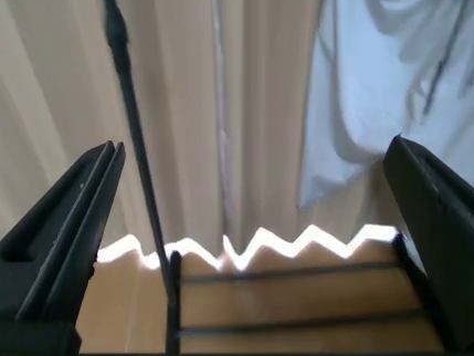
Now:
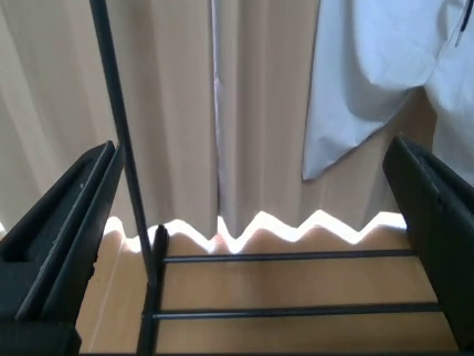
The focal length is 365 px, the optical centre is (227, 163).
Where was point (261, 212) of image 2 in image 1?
[261, 229]
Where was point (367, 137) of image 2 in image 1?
[352, 176]
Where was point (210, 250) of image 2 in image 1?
[219, 268]
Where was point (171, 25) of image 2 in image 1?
[181, 91]
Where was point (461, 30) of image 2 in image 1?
[424, 111]
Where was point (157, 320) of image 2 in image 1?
[179, 337]
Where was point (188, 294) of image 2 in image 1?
[203, 311]
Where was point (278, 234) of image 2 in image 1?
[278, 250]
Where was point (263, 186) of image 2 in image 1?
[264, 211]
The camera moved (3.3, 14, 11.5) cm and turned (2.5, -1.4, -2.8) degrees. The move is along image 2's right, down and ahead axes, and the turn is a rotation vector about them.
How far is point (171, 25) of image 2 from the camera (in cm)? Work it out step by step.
Match in image 1: (181, 91)
Lens distortion: small
Without the rotation = (181, 91) rotated by (-2.5, 1.4, 2.8) degrees = (193, 106)
Parallax in y = 106 - 25 = 81 px
Pixels from centre = 106 - 163 = -57 px
Depth = (focal length × move down - pixels from centre × move ahead) / parallax = (365 × 14 - (-57) × 11.5) / 81 = (5110 - (-655.5)) / 81 = 5765.5 / 81 = 71.2 cm
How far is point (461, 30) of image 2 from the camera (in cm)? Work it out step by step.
Match in image 1: (424, 111)
Lens distortion: small
Without the rotation = (424, 111) rotated by (-2.5, 1.4, 2.8) degrees = (437, 137)
Parallax in y = 137 - 30 = 107 px
Pixels from centre = 137 - 163 = -26 px
Depth = (focal length × move down - pixels from centre × move ahead) / parallax = (365 × 14 - (-26) × 11.5) / 107 = (5110 - (-299)) / 107 = 5409 / 107 = 50.6 cm
